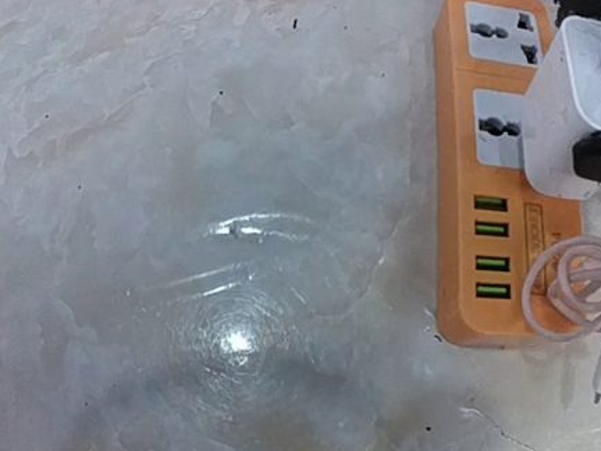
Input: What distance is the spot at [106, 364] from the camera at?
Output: 18.3 cm.
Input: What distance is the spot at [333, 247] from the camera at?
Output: 19.3 cm.
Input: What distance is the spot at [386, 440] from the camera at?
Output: 16.7 cm.
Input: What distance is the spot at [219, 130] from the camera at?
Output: 21.4 cm.
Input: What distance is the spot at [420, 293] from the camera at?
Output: 18.5 cm.
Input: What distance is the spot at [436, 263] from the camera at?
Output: 18.9 cm.
